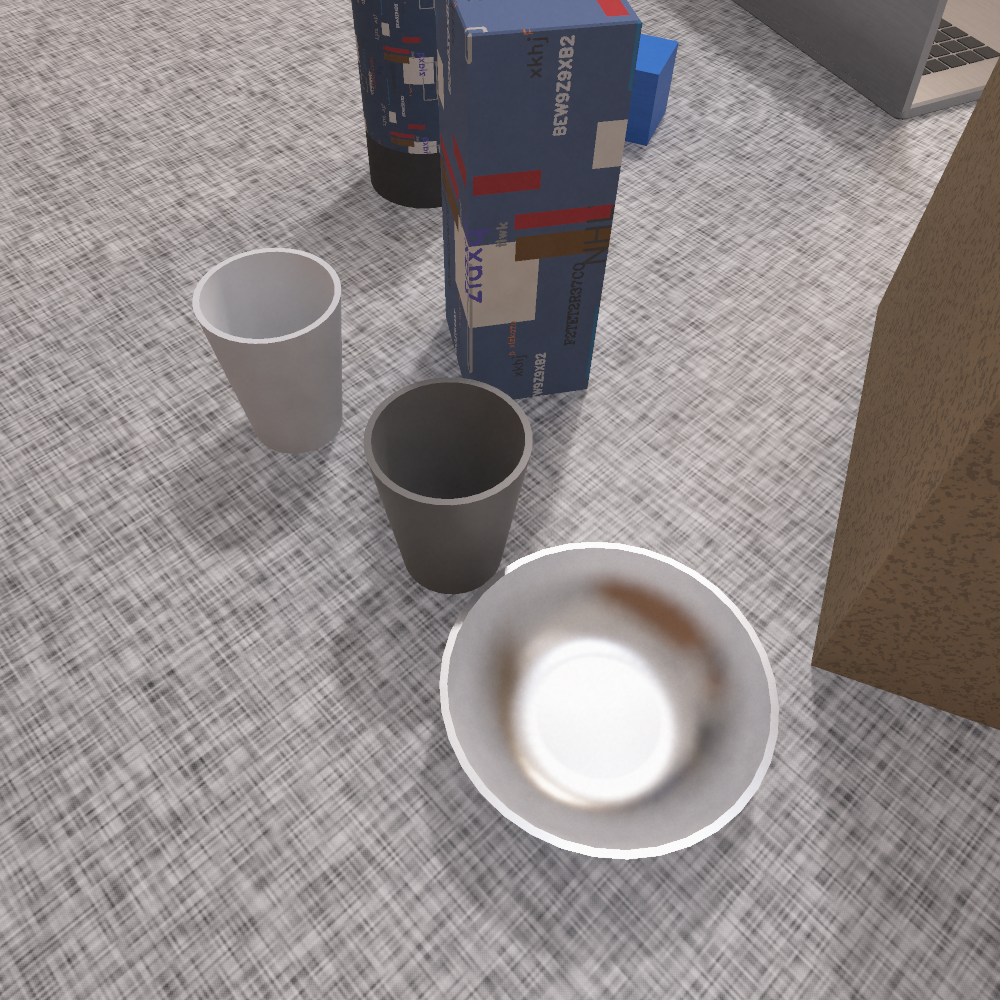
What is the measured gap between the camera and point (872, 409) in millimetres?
432

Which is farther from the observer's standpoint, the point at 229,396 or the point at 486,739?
the point at 229,396

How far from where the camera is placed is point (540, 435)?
17.97 inches

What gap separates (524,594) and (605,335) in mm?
200

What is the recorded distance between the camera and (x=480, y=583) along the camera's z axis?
0.396 m

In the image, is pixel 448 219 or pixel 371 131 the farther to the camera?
pixel 371 131

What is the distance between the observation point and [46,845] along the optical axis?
32.6 cm

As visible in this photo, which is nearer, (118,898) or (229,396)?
(118,898)

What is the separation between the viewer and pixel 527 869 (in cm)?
32.5

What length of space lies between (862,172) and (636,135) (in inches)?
6.49

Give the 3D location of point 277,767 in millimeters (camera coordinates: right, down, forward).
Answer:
(-90, 109, 346)

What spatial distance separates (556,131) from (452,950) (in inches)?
12.53

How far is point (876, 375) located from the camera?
0.453 metres

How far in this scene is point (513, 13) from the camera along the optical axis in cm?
32.1

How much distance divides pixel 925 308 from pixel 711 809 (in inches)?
9.49

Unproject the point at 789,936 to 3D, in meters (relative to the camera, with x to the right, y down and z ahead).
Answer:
(0.106, 0.160, 0.313)

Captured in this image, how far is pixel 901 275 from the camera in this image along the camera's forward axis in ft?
1.567
